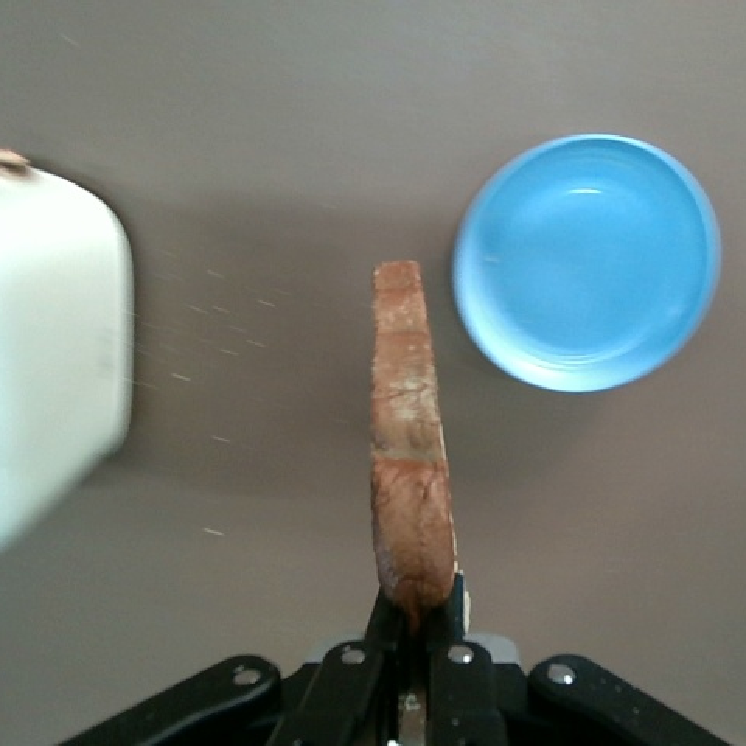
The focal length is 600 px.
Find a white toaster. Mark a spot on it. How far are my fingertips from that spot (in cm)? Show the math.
Where the fingertips would meet: at (421, 607), depth ≈ 16.4 cm
White toaster: at (34, 390), depth ≈ 35.7 cm
Ahead = object depth − fingertip depth = 35.7 − 16.4 = 19.3 cm
Right of the fingertips ≈ -24.4 cm
Down from the fingertips ≈ -5.5 cm
Distance = √(ahead² + right² + down²) = √(19.3² + (-24.4)² + (-5.5)²) = 31.6 cm
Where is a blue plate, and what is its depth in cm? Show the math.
Location: (586, 260)
Opposite edges: (453, 263), (720, 263)
Size in pixels = 720 − 453 = 267 px
True size ≈ 20.4 cm
Depth = focal length × true size ÷ size in pixels = 600 × 20.4 ÷ 267 = 45.8 cm
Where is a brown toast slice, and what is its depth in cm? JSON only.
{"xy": [412, 443], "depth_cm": 14.1}
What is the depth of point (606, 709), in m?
0.098
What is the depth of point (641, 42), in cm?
42.0
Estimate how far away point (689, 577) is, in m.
0.617
